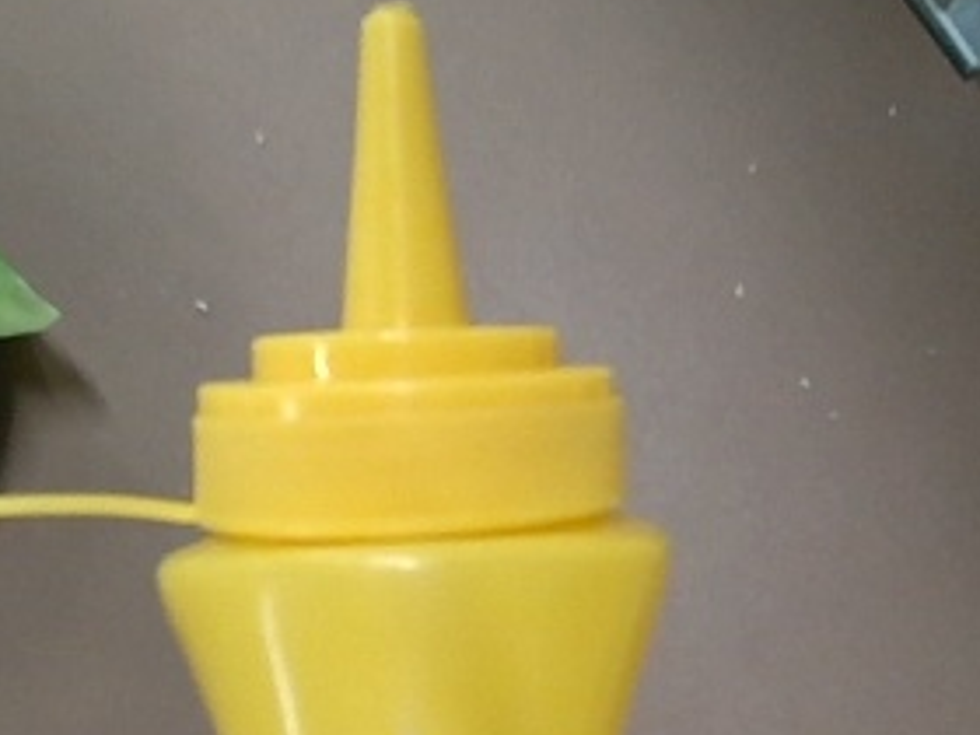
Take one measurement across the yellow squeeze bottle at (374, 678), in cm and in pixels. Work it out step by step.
True span ≈ 3.9 cm
Endpoints: (180, 638), (622, 729)
Apparent span = √((622 - 180)² + (729 - 638)²) = 451 px
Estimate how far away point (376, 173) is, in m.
0.12
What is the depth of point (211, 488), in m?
0.12
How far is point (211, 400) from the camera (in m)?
0.12
